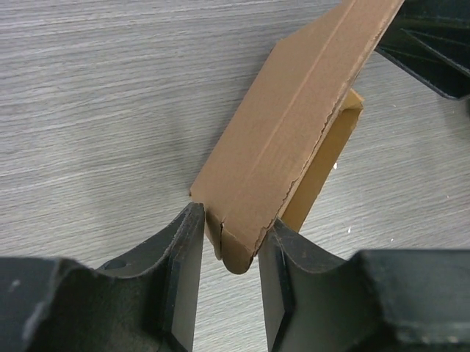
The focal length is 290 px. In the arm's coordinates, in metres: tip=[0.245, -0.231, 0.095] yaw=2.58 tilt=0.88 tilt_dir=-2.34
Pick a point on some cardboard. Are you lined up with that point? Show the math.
Cardboard: at (266, 169)
Where the gripper would land if lowered vertically: (229, 212)
Offset right in the picture ~ 0.012 m
Offset up in the picture ~ 0.023 m
Picture right, in the arm's axes = (cos(yaw), sin(yaw)) = (cos(2.58), sin(2.58)) = (-0.846, 0.533)
Picture up, in the arm's axes = (-sin(yaw), cos(yaw)) = (-0.533, -0.846)
Move = offset right * picture right + offset up * picture up = 0.012 * (-0.846, 0.533) + 0.023 * (-0.533, -0.846) = (-0.022, -0.013) m
Target = tip + move = (0.245, -0.231) + (-0.022, -0.013) = (0.223, -0.244) m
Distance to move = sqrt((-0.022)**2 + (-0.013)**2) = 0.026 m
Lined up (within 0.02 m)? 0.026 >= 0.02, so no
